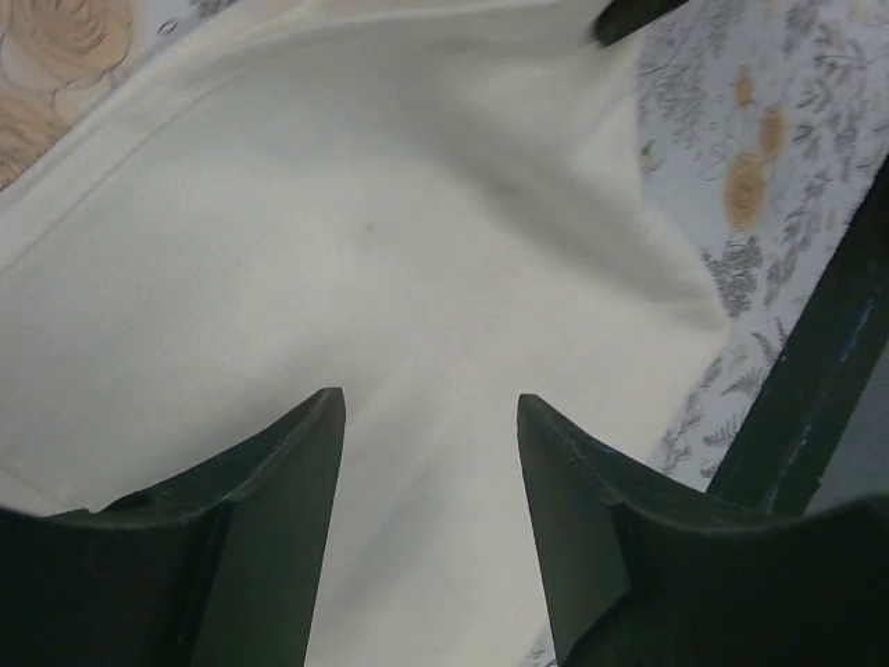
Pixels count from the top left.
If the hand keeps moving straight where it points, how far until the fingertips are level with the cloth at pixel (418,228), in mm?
~67 millimeters

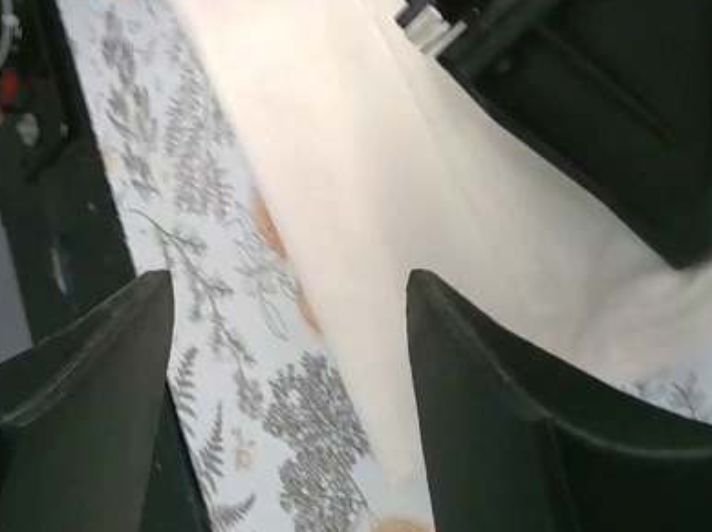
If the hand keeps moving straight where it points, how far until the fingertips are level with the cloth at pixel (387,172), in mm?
~96 millimeters

